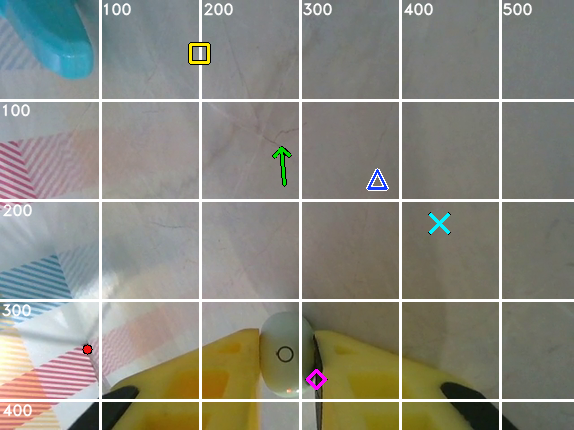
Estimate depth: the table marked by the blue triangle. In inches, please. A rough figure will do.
Around 3 inches
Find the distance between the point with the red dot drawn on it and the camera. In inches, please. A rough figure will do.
Around 24 inches
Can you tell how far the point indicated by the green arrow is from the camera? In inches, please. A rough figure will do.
Around 3 inches
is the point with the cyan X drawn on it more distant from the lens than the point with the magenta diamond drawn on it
No
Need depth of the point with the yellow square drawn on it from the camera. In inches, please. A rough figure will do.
Around 4 inches
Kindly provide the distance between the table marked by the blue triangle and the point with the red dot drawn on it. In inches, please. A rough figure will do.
Around 27 inches
